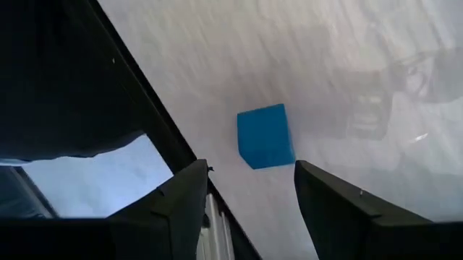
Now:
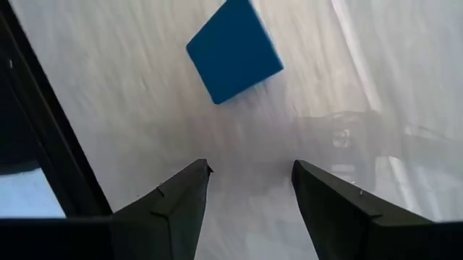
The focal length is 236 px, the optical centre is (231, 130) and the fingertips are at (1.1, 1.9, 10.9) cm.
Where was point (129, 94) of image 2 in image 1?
[196, 71]
